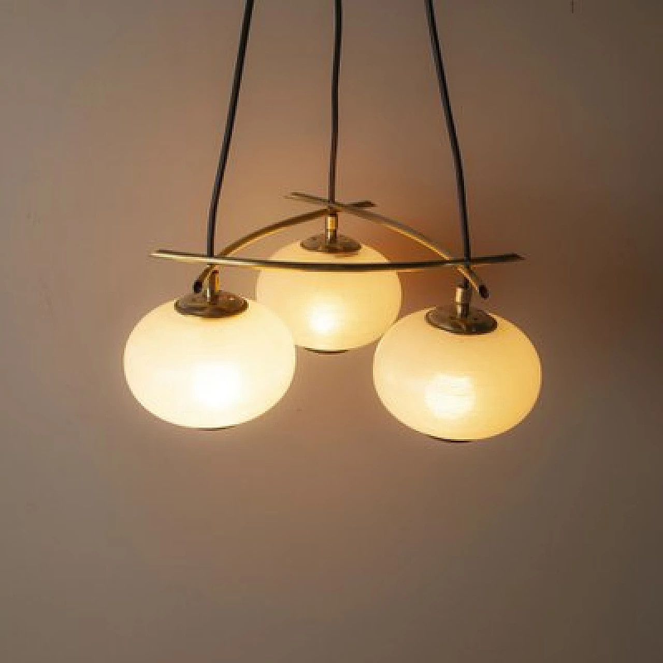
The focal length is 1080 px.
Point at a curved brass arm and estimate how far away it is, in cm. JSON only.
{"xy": [332, 265], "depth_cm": 115.0}
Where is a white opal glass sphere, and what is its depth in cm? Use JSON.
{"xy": [209, 365], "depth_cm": 112.7}
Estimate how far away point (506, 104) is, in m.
1.429
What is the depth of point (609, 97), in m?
1.412
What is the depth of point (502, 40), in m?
1.402
